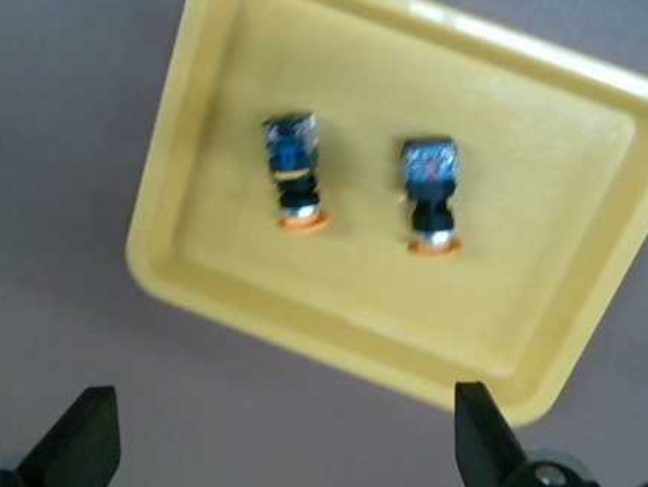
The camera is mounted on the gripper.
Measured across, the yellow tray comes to 329mm.
